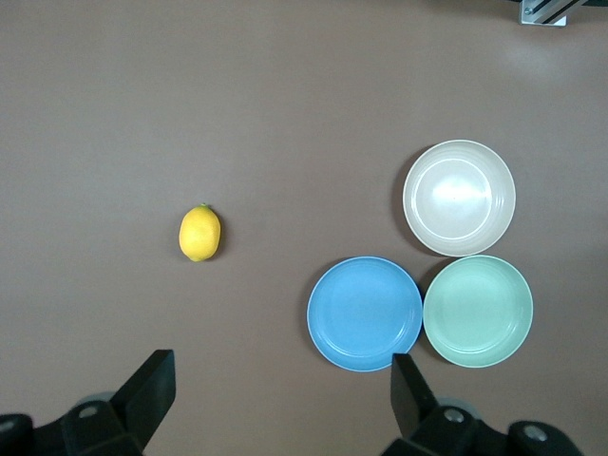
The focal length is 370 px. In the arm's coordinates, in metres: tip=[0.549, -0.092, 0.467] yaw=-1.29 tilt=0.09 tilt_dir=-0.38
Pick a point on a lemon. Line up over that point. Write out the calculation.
Lemon: at (199, 230)
Spot straight below the gripper: (286, 264)
Offset right in the image ≈ -0.130 m
Offset up in the image ≈ 0.061 m
Image right, in the arm's axes = (cos(yaw), sin(yaw)) = (cos(-1.29), sin(-1.29)) = (0.277, -0.961)
Image up, in the arm's axes = (-sin(yaw), cos(yaw)) = (0.961, 0.277)
Move = offset right × image right + offset up × image up = -0.130 × (0.277, -0.961) + 0.061 × (0.961, 0.277) = (0.023, 0.142) m
New position = tip + move = (0.549, -0.092) + (0.023, 0.142) = (0.572, 0.050) m
Distance to move = √(0.023² + 0.142²) = 0.144 m
Lined up already (within 0.02 m)? 0.144 ≥ 0.02, so no
